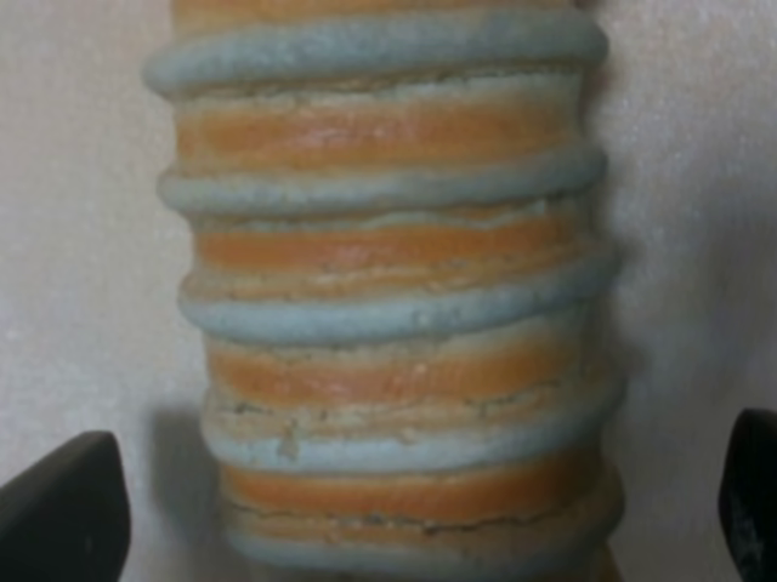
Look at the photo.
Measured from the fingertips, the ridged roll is 6.1 cm away.
